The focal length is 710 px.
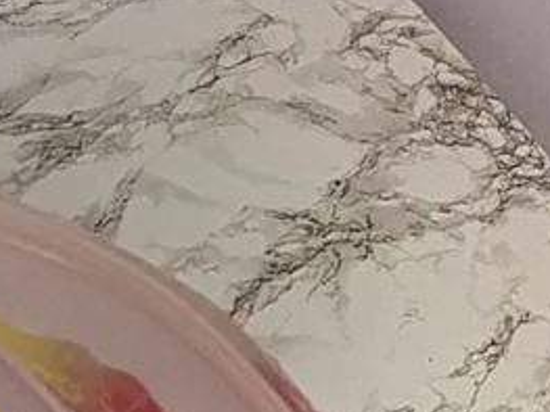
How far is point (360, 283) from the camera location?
1.504 feet

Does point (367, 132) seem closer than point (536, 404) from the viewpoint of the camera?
No

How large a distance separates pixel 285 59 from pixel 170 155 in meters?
0.148

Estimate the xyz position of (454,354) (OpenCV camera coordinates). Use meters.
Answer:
(0.121, 0.098, 0.456)

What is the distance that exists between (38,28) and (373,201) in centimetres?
27.2

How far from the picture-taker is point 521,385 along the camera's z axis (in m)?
0.462

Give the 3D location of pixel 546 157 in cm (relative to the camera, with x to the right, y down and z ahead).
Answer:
(25.0, -4.7, 62.1)

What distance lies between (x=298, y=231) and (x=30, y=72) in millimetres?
211

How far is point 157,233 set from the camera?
1.387ft

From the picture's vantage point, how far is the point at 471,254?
1.682ft

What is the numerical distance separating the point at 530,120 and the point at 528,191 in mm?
110

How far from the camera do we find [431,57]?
63.4 cm

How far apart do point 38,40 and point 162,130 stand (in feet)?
0.373

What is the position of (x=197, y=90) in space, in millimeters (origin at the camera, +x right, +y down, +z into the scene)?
(-55, -83, 501)

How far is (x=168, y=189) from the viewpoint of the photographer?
1.458 ft

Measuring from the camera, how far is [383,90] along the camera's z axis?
1.896 ft

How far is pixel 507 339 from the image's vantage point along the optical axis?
47.9 cm

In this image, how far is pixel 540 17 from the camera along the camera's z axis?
0.621 metres

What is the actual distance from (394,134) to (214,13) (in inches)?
6.81
